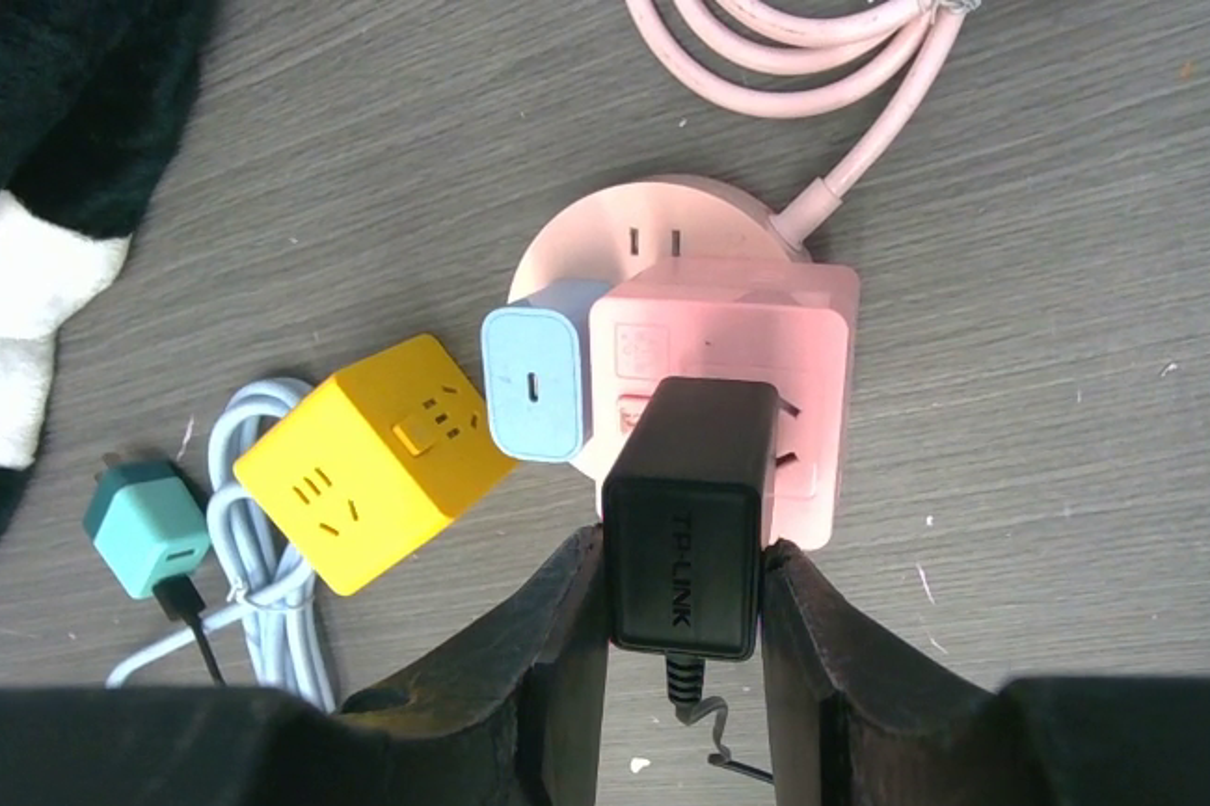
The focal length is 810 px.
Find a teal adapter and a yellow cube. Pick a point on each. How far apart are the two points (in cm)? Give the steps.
Teal adapter: at (146, 525), depth ≈ 32.3 cm
Yellow cube: at (380, 460), depth ≈ 24.9 cm
Gap in the image plane ≈ 12.9 cm
Depth gap = 32.3 - 24.9 = 7.4 cm
Total distance = √(gap in the image plane² + depth gap²) = √(12.9² + 7.4²) = 14.9 cm
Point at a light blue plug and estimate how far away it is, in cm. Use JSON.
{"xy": [535, 330], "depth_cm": 20.6}
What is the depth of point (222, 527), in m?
0.315
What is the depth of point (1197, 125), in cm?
21.5
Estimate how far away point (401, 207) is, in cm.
28.0
